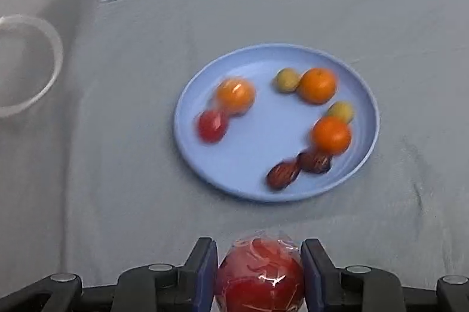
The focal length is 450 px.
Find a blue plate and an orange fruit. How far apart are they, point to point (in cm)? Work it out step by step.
Blue plate: at (269, 135), depth ≈ 44.7 cm
Orange fruit: at (319, 84), depth ≈ 45.8 cm
Offset across the image ≈ 7.5 cm
Depth offset = 45.8 − 44.7 = 1.1 cm
Distance = √(offset across the image² + depth offset²) = √(7.5² + 1.1²) = 7.6 cm
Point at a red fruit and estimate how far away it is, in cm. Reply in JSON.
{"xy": [212, 121], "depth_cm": 43.1}
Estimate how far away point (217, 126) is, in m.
0.430
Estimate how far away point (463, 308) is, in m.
0.080
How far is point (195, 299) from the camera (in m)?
0.097
